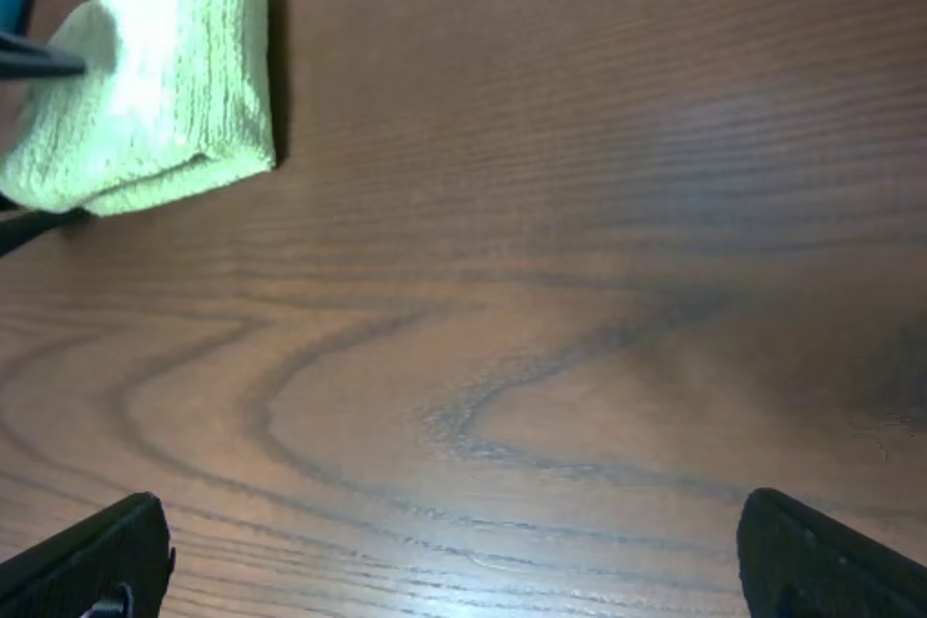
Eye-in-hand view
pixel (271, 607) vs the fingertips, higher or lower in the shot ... lower
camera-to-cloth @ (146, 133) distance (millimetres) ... 272
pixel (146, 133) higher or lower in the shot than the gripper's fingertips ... higher
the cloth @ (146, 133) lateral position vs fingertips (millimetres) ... left 140
